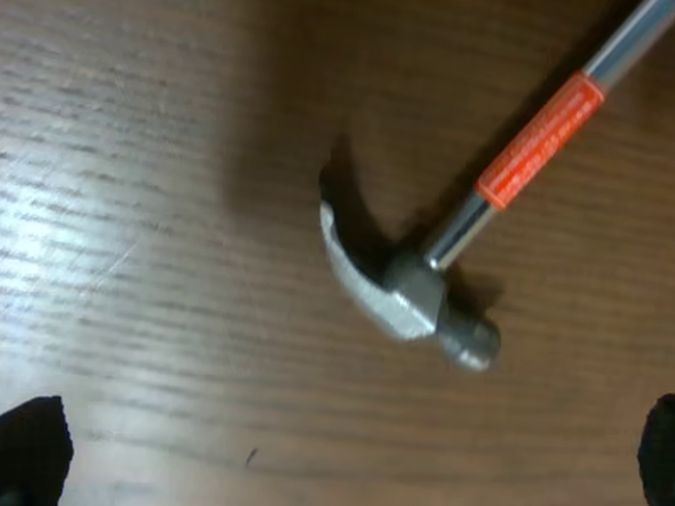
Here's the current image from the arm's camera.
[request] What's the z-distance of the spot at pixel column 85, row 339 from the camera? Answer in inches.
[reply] 6.0 in
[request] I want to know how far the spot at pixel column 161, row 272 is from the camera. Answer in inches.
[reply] 5.8 in
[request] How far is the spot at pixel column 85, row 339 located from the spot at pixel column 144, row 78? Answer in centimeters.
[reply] 7.5 cm
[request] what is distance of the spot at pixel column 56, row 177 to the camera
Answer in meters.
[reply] 0.133 m
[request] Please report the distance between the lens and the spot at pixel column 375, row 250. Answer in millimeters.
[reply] 150 mm
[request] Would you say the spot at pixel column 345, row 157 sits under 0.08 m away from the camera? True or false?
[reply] false
